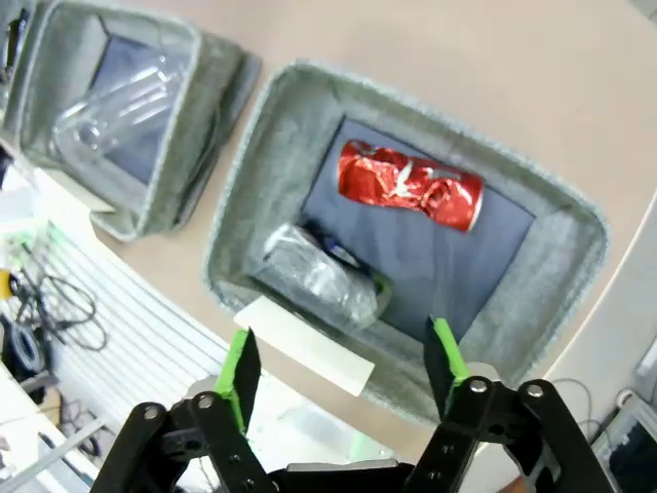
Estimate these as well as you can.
Seen from the camera, which is farther off, the point at x=542, y=309 or the black can at x=335, y=248? Reply in plain English. -> Depth comparison of the point at x=542, y=309 and the black can at x=335, y=248: the farther is the black can at x=335, y=248.
Estimate depth: the point at x=239, y=169. Reply in plain English. -> The depth of the point at x=239, y=169 is 289mm.
I want to know how far the red can at x=411, y=187 is from the camera. Reply in plain English. -> From the viewpoint of this photo, the red can at x=411, y=187 is 286mm away.
Compare the depth of the point at x=41, y=305 and the point at x=432, y=419; which is closer to the camera? Reply in plain English. -> Of the point at x=41, y=305 and the point at x=432, y=419, the shallower in depth is the point at x=432, y=419.
